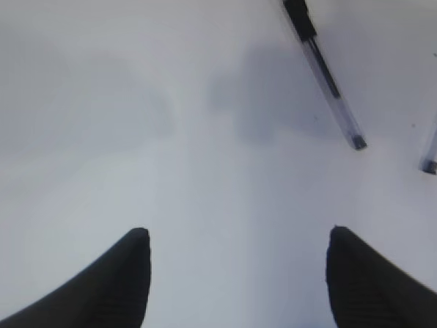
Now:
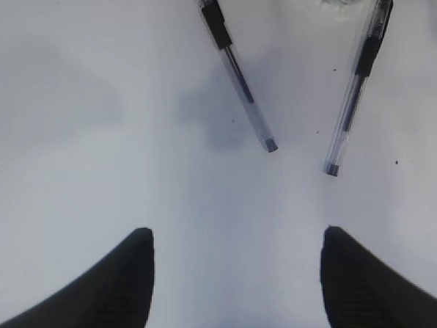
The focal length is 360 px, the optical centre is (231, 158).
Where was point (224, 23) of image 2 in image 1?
[308, 13]
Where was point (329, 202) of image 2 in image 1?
[427, 204]
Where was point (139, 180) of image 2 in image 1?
[221, 181]
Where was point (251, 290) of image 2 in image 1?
hidden
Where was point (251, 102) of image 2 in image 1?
[337, 96]
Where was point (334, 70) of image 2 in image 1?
[435, 54]
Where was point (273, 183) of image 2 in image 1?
[362, 183]
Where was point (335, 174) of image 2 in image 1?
[434, 172]
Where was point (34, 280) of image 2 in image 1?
hidden
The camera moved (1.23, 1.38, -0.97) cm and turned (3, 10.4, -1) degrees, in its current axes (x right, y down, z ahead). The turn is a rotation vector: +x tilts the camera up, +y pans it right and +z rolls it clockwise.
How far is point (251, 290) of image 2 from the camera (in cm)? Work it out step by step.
Same point in image 1: hidden, so can't triangulate
Depth ≈ 28.0 cm
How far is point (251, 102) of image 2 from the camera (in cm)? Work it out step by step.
Same point in image 1: (337, 96)
Lens distortion: small
With the camera's turn undone = (337, 96) rotated by (-3, -10.4, 1) degrees = (269, 118)
Shift in x = 269 - 251 = 18 px
Pixels from centre = 269 - 231 = 38 px
Depth = (focal length * move right - pixels from centre * move ahead) / shift = (360 * 1.23 - 38 * (-0.97)) / 18 = (442.8 - (-36.86)) / 18 = 479.66 / 18 = 26.6 cm
